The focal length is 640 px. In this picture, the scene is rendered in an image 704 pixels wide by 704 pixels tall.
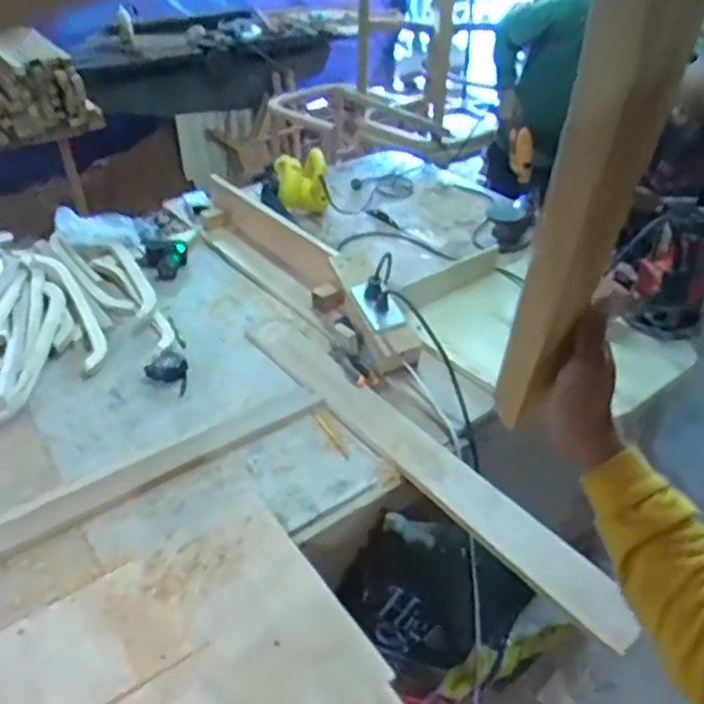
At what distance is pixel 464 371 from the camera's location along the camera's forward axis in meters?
1.179

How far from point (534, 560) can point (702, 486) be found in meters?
1.271

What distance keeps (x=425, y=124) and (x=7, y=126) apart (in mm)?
1359

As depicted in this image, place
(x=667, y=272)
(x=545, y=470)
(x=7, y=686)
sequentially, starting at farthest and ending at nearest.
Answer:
(x=667, y=272) > (x=545, y=470) > (x=7, y=686)

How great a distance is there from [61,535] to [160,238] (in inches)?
32.03

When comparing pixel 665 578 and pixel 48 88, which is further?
pixel 48 88

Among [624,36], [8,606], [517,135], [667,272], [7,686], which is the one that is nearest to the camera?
[624,36]

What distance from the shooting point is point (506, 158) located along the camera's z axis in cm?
200.1

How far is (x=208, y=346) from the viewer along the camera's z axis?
1286 millimetres

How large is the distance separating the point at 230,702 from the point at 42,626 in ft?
0.881

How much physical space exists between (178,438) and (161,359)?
177 millimetres

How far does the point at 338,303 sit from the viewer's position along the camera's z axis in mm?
1390

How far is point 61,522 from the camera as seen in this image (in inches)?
37.96

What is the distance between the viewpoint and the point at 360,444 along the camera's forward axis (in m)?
1.086

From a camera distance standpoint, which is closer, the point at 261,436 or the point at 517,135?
the point at 261,436

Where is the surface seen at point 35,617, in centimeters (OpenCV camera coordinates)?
(-41.2, 34.5, 83.2)

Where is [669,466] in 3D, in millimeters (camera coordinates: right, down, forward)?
(946, 342, 1904)

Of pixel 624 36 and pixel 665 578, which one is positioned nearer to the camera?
pixel 624 36

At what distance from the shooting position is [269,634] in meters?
0.811

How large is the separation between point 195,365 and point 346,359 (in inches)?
11.48

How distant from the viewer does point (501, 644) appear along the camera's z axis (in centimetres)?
112.3

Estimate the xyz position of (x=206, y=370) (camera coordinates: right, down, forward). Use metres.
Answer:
(-0.281, 0.035, 1.230)

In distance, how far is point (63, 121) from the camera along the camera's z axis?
7.135 feet
